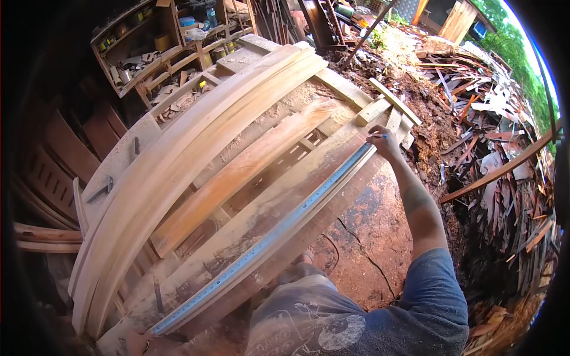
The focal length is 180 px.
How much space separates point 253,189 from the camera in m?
0.954

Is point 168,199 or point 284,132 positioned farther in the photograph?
point 284,132

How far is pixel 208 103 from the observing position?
0.548m

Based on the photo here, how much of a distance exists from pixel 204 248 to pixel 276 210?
0.848ft

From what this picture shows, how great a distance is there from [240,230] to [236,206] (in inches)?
16.46

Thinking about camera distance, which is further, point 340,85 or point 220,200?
point 340,85

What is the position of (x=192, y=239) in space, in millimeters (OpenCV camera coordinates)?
(-508, 287, 816)

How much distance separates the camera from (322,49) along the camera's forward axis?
1.981m

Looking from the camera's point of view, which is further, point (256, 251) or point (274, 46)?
point (274, 46)

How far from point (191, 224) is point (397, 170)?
62.9 centimetres

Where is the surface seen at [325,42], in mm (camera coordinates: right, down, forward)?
(531, -2128, 2111)

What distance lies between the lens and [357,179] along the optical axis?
2.036 ft

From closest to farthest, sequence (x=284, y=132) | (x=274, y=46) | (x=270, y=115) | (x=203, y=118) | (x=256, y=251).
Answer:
(x=256, y=251) → (x=203, y=118) → (x=284, y=132) → (x=270, y=115) → (x=274, y=46)

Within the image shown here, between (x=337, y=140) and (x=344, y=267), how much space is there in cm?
105.8

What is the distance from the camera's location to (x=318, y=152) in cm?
64.2

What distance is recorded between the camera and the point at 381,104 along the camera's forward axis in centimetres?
72.3

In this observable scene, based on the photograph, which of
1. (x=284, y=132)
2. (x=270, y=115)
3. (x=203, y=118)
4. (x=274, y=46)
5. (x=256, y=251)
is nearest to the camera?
(x=256, y=251)

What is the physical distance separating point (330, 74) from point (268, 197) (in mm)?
729

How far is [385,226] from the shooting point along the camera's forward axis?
4.750 feet

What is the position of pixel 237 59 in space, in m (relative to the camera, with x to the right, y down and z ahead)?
(-0.317, -0.751, 0.881)

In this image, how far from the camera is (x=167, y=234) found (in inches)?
19.20

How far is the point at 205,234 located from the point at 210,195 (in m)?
0.355

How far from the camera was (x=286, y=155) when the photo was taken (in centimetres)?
106.6
